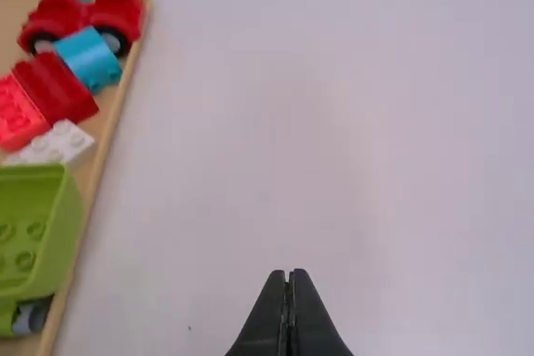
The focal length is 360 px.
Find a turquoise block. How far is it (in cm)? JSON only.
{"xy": [84, 52], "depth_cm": 25.9}
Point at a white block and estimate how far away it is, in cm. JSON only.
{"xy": [66, 143], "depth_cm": 23.5}
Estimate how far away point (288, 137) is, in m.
0.251
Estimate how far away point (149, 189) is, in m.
0.227
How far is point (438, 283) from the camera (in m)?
0.194
